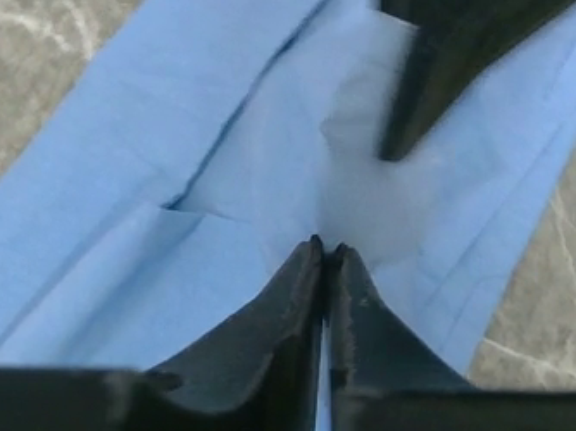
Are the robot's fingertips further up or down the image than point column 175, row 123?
down
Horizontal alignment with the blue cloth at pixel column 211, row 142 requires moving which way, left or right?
left
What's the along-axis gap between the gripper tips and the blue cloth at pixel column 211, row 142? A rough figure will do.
0.17 metres
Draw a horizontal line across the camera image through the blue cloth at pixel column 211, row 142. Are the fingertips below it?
yes
